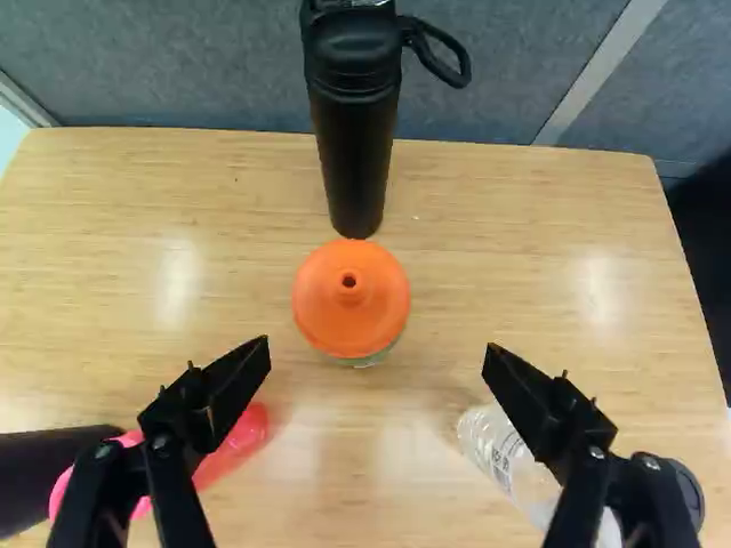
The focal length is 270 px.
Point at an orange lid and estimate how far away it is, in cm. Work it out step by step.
Pixel: (351, 285)
Edge pixels: (292, 298), (409, 298)
Size in pixels = 409 - 292 = 117 px
Actual size ~ 6.4 cm
Depth = focal length * actual size / size in pixels = 270 * 6.4 / 117 = 14.8 cm
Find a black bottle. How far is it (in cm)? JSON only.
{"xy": [354, 39], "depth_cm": 16.2}
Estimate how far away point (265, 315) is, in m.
0.35
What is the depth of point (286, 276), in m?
0.36
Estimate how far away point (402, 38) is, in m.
0.18
